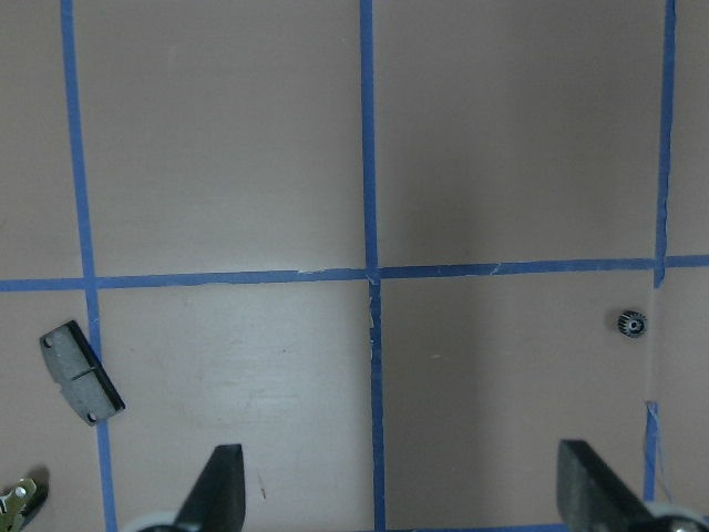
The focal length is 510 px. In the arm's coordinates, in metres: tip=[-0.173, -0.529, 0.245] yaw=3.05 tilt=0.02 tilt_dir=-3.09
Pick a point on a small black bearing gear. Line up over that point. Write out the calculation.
Small black bearing gear: pixel (632, 321)
Spot straight below the gripper: (367, 300)
Gap right in the image: about 0.222 m
Gap up in the image: about -0.023 m
Image right, in the arm's axes = (cos(yaw), sin(yaw)) = (cos(3.05), sin(3.05)) = (-0.996, 0.091)
Image up, in the arm's axes = (-sin(yaw), cos(yaw)) = (-0.091, -0.996)
Move = gap right * image right + gap up * image up = 0.222 * (-0.996, 0.091) + (-0.023) * (-0.091, -0.996) = (-0.219, 0.043) m
Target = tip + move = (-0.173, -0.529) + (-0.219, 0.043) = (-0.392, -0.486) m
Length of the move = sqrt((-0.219)^2 + 0.043^2) = 0.223 m
Lined up already (within 0.02 m)? 0.223 >= 0.02, so no
